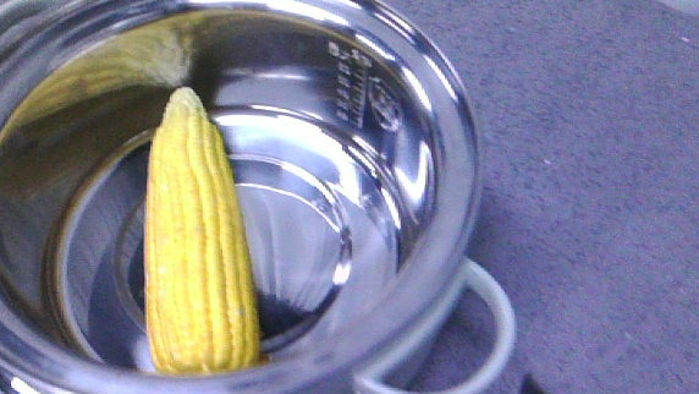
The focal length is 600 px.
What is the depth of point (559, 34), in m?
0.486
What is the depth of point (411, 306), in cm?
22.7
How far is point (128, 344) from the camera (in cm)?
32.1
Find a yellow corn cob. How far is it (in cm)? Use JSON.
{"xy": [196, 246], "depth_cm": 28.5}
